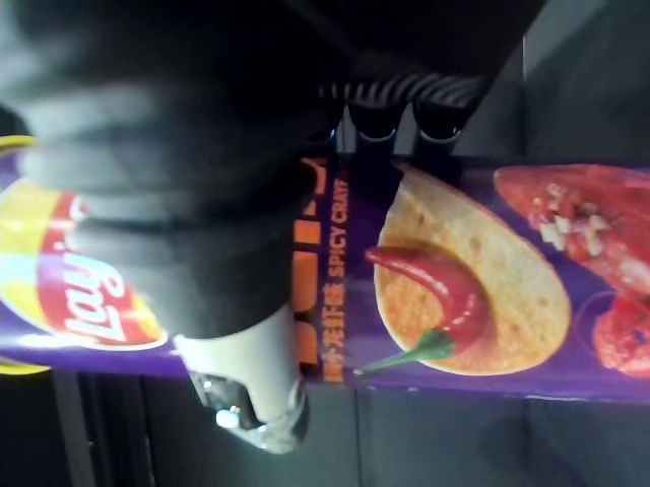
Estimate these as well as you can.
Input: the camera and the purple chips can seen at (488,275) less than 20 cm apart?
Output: Yes.
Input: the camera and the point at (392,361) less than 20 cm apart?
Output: Yes.
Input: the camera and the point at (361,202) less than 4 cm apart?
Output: No.
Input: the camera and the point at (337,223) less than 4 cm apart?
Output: No.
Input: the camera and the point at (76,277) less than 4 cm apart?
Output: No.
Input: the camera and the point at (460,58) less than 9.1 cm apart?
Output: Yes.
